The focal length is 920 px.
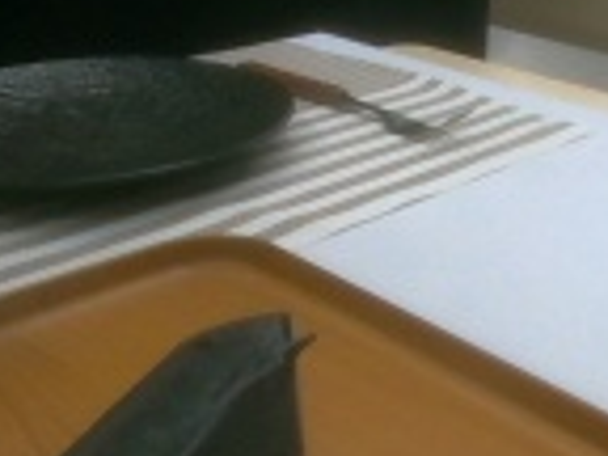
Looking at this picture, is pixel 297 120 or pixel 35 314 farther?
pixel 297 120

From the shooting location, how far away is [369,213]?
44.8 cm

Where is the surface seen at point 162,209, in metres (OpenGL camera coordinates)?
(-0.063, 0.008, -0.464)

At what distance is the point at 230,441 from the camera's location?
76mm

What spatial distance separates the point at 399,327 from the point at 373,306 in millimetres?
15

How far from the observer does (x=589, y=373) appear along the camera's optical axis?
0.314m

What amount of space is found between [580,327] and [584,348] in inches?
0.64

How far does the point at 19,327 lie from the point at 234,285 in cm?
7.7

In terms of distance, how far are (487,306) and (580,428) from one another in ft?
0.307

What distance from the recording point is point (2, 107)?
57.3 centimetres

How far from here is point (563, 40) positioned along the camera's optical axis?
5.338 feet

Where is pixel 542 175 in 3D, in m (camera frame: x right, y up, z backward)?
(0.127, 0.029, -0.483)

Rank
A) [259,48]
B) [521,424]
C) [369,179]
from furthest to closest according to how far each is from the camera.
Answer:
[259,48] → [369,179] → [521,424]

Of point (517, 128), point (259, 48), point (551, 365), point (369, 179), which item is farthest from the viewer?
point (259, 48)

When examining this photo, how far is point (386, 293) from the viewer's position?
377 mm

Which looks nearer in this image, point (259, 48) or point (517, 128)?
point (517, 128)

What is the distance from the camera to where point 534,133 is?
21.34 inches

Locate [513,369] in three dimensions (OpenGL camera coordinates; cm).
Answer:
(6.9, -4.7, -30.0)

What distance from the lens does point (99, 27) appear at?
81.2cm

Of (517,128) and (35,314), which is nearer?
(35,314)

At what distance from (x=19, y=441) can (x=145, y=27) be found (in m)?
0.586

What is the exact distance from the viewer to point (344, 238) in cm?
42.7

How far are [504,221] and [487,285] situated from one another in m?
0.066
